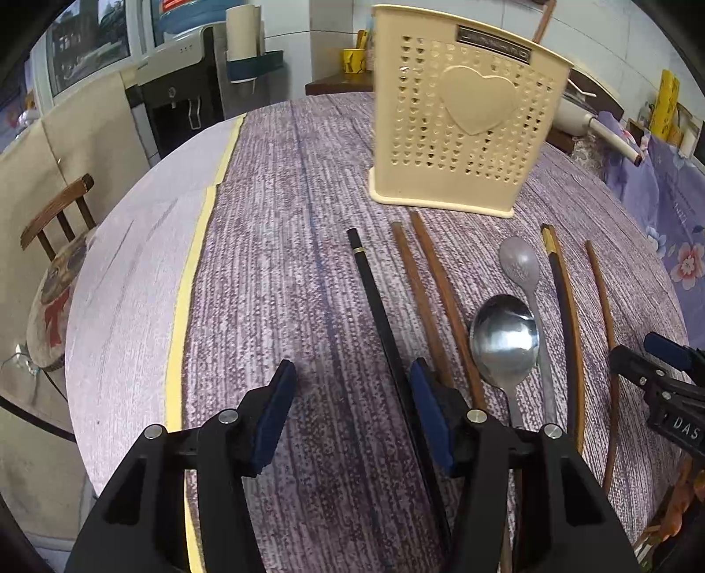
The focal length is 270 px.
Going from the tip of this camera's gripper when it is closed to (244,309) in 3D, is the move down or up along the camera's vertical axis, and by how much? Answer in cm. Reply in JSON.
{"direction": "up", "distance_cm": 2.7}

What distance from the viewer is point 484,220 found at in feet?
0.657

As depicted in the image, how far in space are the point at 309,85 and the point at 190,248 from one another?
0.710 metres

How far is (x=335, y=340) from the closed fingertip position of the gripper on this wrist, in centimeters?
1.6

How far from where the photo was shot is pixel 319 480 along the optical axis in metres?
0.095

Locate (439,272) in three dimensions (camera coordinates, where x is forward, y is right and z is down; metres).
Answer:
(0.160, 0.053, -0.015)

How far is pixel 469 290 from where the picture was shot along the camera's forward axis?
15.5 cm

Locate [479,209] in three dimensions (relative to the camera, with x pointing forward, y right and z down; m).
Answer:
(0.202, 0.106, -0.073)

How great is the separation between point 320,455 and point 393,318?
0.260 ft

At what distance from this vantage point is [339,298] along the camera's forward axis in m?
0.151

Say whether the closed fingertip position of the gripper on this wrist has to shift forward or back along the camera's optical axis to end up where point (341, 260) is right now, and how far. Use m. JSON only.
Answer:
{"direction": "forward", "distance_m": 0.038}

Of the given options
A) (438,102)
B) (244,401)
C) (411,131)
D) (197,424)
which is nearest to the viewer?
(244,401)

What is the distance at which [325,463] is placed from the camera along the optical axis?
0.329 ft

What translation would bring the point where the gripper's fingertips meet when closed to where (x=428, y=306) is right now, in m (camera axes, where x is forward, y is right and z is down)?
(0.017, 0.042, -0.029)

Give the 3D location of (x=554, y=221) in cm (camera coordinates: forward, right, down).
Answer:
(20.9, 20.3, -7.5)

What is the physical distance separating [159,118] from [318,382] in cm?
92.9

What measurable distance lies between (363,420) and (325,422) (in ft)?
0.056

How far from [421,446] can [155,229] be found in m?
0.259

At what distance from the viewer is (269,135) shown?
30.2cm

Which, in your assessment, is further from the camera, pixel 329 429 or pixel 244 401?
pixel 329 429

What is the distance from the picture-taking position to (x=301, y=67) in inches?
23.50

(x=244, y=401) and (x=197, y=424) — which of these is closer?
(x=244, y=401)

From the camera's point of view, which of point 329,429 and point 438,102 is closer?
point 329,429

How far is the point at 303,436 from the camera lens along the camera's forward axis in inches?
4.23

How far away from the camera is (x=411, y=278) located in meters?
0.158

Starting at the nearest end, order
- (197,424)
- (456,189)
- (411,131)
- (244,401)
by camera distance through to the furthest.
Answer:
1. (244,401)
2. (197,424)
3. (411,131)
4. (456,189)

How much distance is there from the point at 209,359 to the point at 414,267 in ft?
0.428
